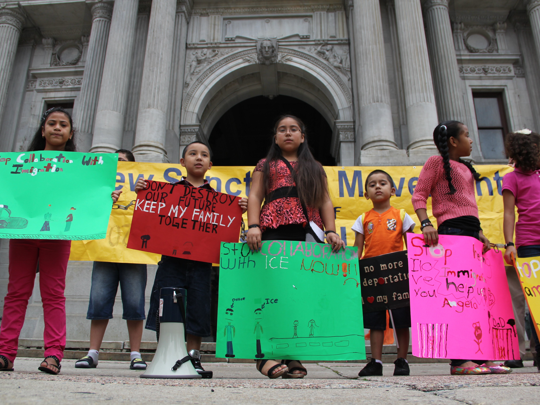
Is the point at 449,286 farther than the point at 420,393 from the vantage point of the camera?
Yes

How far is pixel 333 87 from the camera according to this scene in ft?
37.0

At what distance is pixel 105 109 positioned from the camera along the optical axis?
9992mm

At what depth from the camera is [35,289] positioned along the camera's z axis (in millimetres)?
7729

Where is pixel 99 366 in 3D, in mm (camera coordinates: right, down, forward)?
(-1619, 1561, 3985)

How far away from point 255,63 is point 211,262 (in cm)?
941

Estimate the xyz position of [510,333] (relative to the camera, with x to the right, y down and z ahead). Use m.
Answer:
(1.79, 0.97, 3.17)

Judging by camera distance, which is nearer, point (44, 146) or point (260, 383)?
point (260, 383)

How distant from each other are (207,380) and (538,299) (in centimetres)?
250

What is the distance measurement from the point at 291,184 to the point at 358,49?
8.24m

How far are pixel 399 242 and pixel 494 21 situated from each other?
1153cm

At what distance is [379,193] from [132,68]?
937 cm

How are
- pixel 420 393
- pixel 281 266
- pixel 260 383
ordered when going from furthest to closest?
pixel 281 266
pixel 260 383
pixel 420 393

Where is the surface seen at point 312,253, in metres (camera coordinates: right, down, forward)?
(0.29, 0.35, 2.92)

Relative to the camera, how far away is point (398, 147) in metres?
10.1

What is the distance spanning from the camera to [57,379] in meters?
2.02

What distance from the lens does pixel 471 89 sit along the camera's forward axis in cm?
1185

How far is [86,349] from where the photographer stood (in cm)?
572

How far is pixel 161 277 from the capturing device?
118 inches

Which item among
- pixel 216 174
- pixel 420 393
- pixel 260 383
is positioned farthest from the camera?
pixel 216 174

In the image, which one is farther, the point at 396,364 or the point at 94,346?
the point at 94,346

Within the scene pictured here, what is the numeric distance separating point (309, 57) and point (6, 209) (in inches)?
389

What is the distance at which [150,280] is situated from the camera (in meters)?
7.32
